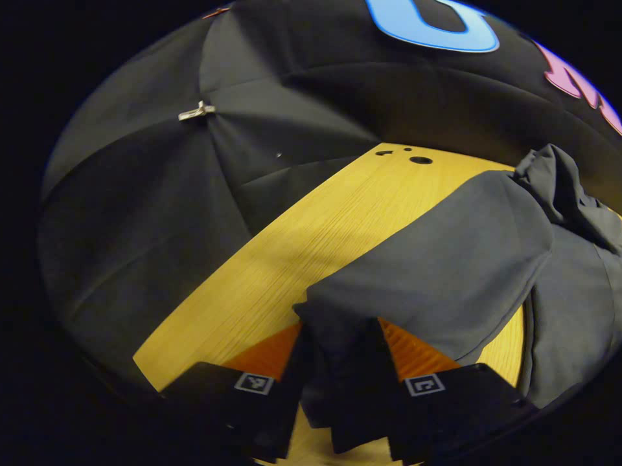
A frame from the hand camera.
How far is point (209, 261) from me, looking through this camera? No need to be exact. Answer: 55 centimetres.
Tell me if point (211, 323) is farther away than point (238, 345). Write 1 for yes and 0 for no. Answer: 1
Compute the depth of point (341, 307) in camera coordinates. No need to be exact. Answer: 14 centimetres.
